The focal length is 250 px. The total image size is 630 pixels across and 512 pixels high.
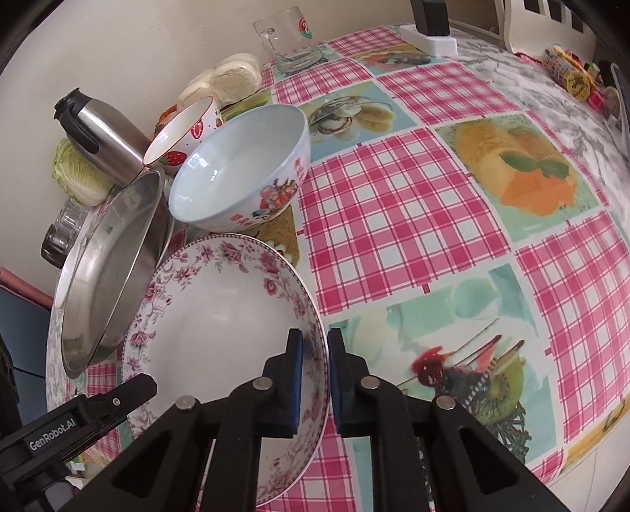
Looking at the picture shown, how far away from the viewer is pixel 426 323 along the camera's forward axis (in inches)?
4.58

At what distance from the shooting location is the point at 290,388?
75mm

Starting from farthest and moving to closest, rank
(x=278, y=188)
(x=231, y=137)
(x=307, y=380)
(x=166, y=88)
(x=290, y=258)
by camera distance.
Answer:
1. (x=166, y=88)
2. (x=231, y=137)
3. (x=290, y=258)
4. (x=278, y=188)
5. (x=307, y=380)

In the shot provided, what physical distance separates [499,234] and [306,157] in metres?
0.128

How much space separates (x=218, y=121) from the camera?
235 mm

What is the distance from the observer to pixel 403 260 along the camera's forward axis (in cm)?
13.6

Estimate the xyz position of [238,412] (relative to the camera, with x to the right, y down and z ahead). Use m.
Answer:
(-0.022, 0.045, 0.059)

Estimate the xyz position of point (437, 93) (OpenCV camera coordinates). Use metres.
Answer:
(0.127, -0.171, 0.192)

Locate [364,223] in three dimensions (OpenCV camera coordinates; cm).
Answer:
(3.2, -2.1, 15.7)

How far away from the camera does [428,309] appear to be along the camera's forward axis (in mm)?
119

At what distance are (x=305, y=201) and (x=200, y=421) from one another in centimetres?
15.9

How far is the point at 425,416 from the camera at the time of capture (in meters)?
0.061

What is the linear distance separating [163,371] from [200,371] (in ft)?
0.140

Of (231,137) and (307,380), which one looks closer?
(307,380)

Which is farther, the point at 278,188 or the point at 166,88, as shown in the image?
the point at 166,88

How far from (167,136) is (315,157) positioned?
225 millimetres

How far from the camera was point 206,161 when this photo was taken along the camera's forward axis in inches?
7.40

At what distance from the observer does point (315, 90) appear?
0.261 meters

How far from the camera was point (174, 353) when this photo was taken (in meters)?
0.160

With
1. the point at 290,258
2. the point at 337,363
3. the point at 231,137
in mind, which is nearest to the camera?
the point at 337,363

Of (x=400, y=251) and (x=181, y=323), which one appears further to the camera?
(x=181, y=323)

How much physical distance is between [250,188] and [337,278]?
9.4 centimetres

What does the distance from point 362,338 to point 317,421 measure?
0.051 meters
